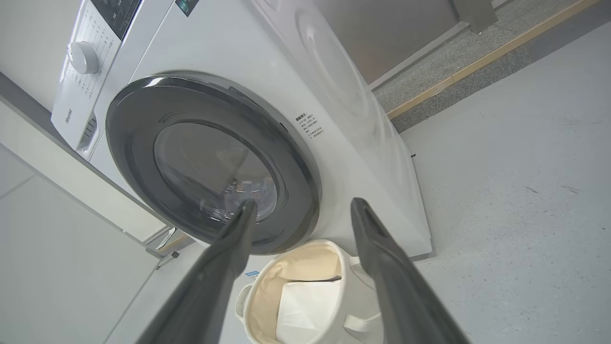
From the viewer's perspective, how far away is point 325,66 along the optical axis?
0.490 metres

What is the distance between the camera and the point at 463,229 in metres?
0.579

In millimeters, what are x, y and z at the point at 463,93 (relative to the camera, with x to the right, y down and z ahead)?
(638, -305, 920)

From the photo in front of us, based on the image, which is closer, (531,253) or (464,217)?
(531,253)

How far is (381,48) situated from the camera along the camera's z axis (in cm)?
115.7

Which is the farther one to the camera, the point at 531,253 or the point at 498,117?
the point at 498,117

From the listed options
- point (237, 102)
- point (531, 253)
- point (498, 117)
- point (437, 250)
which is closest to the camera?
point (237, 102)

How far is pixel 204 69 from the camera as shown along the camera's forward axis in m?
0.394

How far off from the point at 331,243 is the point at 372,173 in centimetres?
19.5

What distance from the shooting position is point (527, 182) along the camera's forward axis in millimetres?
547

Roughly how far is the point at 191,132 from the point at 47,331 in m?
1.676

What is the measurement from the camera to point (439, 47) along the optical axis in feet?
3.649

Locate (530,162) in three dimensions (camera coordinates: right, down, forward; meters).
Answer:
(0.575, -0.020, 0.574)

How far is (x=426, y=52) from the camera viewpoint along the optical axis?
112.2 cm

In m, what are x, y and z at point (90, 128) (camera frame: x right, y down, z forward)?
(-0.509, -0.100, 0.547)

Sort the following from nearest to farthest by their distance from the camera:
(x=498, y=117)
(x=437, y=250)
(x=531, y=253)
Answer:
(x=531, y=253) < (x=437, y=250) < (x=498, y=117)

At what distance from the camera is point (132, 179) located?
576mm

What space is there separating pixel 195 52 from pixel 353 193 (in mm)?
382

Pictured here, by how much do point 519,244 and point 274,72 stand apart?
1.951ft

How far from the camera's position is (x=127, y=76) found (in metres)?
0.432

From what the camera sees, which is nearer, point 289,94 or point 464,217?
point 289,94

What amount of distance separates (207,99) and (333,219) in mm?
367

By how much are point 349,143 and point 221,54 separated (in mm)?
258
